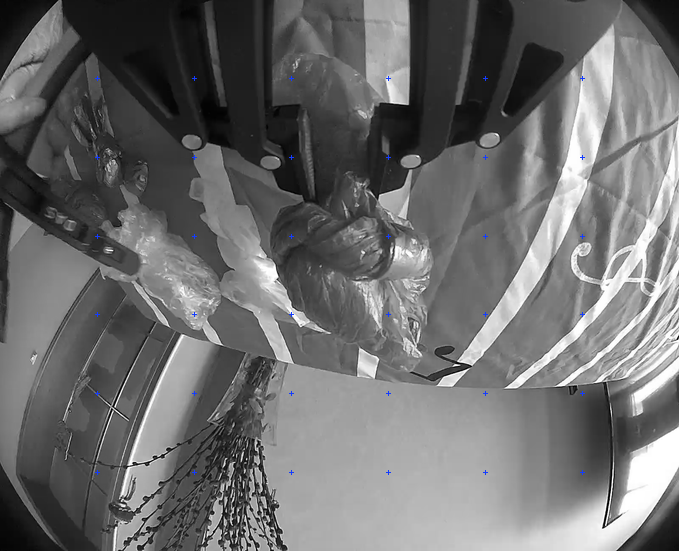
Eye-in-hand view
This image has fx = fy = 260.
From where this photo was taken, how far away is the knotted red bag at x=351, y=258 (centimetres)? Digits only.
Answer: 9.3
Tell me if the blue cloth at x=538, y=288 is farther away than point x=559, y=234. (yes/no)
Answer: Yes.
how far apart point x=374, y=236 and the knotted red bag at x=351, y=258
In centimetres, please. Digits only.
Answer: 1.2
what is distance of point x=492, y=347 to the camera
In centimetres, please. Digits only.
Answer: 26.6
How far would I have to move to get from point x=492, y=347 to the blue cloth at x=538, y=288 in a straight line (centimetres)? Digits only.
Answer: 11.1
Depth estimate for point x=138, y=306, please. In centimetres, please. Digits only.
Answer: 41.1
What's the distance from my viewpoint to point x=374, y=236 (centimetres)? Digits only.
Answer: 9.3
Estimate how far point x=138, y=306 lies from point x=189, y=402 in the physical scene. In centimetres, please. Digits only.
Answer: 45.2
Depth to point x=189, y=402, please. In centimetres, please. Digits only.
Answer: 67.5
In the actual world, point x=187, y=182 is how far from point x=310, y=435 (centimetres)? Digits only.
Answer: 69.8
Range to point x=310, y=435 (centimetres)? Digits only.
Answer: 63.0
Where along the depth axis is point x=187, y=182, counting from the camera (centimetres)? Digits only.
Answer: 17.9
